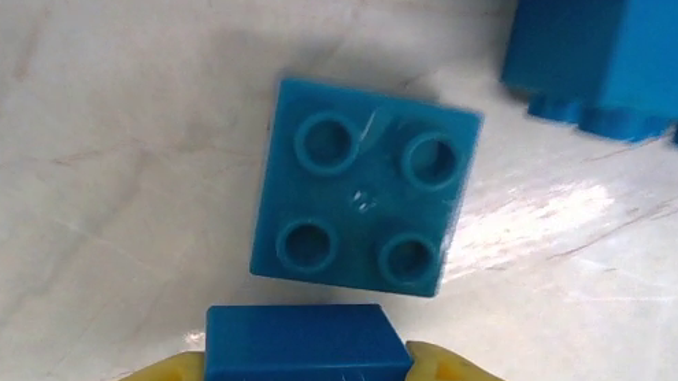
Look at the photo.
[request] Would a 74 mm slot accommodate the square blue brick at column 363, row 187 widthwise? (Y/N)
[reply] Y
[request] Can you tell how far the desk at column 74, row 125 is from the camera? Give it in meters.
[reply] roughly 0.097 m
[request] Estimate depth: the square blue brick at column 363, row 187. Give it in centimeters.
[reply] roughly 8.3 cm
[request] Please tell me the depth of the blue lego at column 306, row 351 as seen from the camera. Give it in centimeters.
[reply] roughly 7.9 cm
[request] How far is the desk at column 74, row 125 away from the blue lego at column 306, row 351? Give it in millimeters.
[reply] roughly 57 mm
